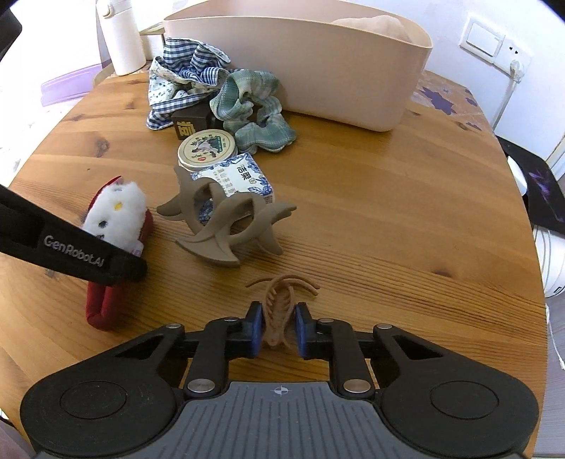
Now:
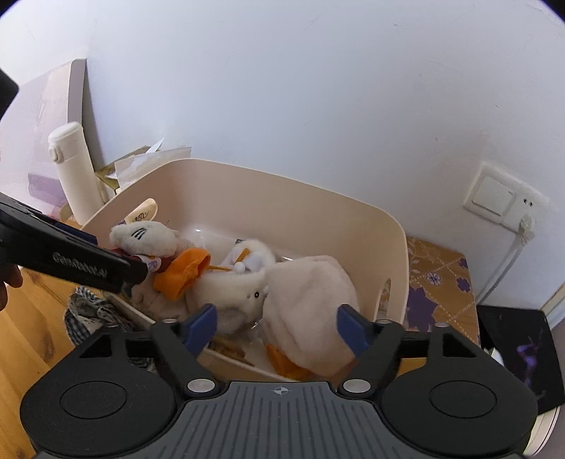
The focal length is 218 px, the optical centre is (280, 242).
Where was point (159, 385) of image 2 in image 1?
on the gripper
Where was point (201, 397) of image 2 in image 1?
on the gripper
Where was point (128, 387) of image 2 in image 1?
on the gripper
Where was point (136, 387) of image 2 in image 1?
on the gripper
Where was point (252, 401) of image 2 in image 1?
on the gripper
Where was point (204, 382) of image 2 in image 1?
on the gripper
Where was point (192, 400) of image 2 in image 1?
on the gripper
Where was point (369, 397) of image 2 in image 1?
on the gripper
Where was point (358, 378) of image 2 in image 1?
on the gripper
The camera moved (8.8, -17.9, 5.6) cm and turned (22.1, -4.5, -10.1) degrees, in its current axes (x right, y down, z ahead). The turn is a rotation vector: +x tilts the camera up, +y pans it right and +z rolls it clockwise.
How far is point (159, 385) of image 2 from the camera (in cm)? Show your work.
Match in image 1: it moves with the camera, so can't triangulate
Depth: about 4.8 cm
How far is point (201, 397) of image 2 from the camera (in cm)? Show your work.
Match in image 1: it moves with the camera, so can't triangulate
Depth: about 4.8 cm
